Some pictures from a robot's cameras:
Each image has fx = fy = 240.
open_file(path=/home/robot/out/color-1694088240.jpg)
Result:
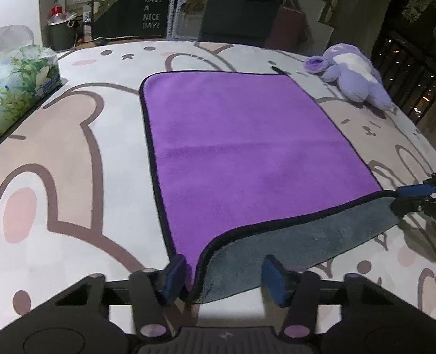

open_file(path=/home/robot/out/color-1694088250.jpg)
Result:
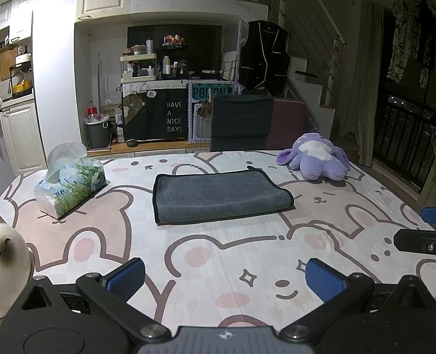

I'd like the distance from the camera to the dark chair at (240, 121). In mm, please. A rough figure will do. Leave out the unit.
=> 1421
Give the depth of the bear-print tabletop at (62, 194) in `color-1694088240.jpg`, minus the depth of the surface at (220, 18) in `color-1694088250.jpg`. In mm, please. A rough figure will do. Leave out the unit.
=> -1766
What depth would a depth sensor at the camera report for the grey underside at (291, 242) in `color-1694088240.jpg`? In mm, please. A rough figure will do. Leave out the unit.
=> 188
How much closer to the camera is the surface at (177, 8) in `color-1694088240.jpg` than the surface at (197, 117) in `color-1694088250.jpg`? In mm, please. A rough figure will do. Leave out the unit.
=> 667
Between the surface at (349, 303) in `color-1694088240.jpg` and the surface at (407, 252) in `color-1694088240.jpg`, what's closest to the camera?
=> surface at (349, 303) in `color-1694088240.jpg`
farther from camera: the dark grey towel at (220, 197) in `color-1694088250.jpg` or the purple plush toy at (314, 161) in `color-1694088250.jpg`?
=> purple plush toy
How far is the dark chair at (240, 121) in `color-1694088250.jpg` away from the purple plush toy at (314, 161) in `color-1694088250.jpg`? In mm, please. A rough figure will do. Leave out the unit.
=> 826
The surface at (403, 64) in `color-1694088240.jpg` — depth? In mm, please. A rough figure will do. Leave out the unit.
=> 2015
